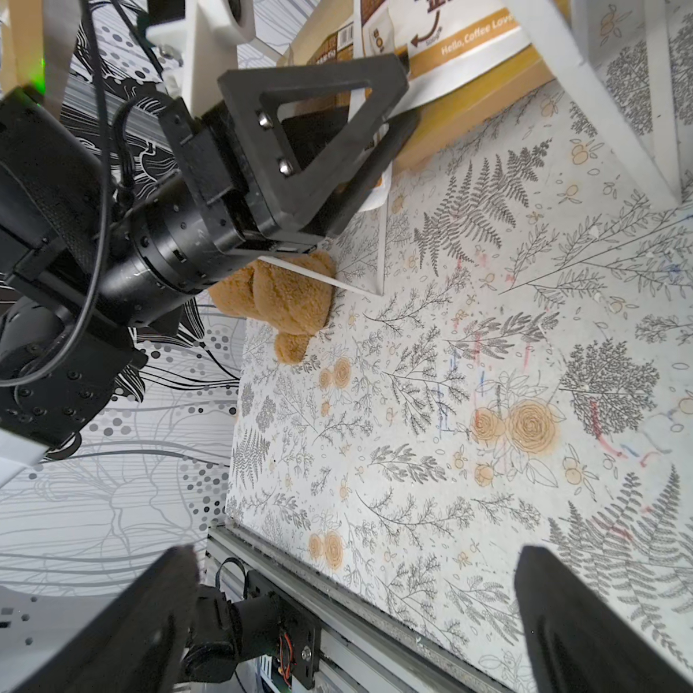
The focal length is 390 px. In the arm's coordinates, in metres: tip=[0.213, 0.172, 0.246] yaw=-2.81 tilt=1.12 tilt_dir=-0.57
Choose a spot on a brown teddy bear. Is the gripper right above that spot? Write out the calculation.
Brown teddy bear: at (271, 294)
Going straight down, the gripper lands at: (665, 522)
Offset right in the image ≈ -0.348 m
Offset up in the image ≈ 0.237 m
Image right, in the arm's axes = (cos(yaw), sin(yaw)) = (cos(-2.81), sin(-2.81)) = (-0.946, -0.326)
Image up, in the arm's axes = (-sin(yaw), cos(yaw)) = (0.326, -0.946)
Move = offset right × image right + offset up × image up = -0.348 × (-0.946, -0.326) + 0.237 × (0.326, -0.946) = (0.406, -0.111) m
Goal = tip + move = (0.213, 0.172) + (0.406, -0.111) = (0.619, 0.061) m
Length of the move = √(0.406² + (-0.111)²) = 0.421 m
Lined up (within 0.02 m)? 0.421 ≥ 0.02, so no
